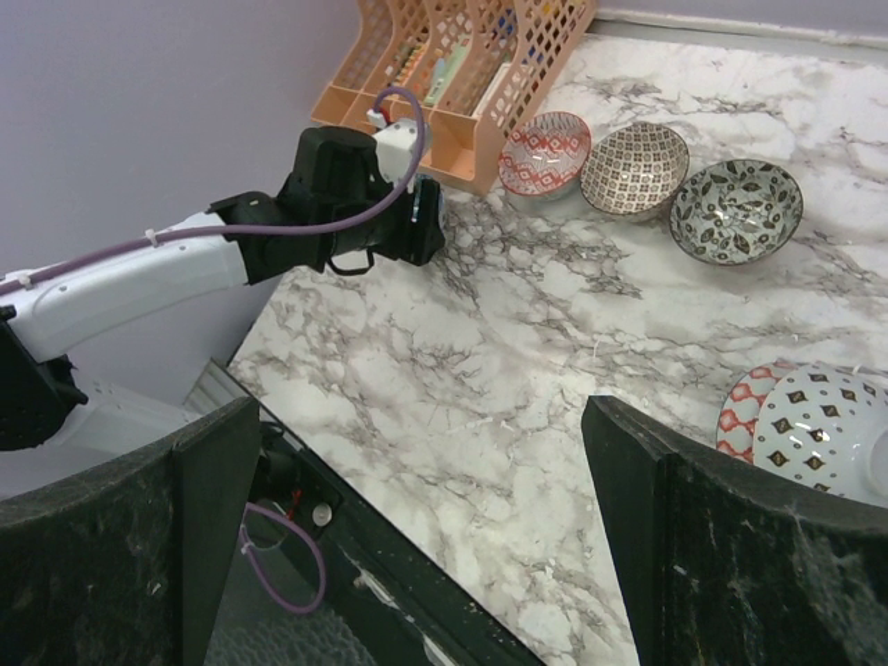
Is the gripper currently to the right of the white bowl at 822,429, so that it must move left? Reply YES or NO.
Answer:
NO
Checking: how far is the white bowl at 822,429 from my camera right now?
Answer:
about 352 millimetres
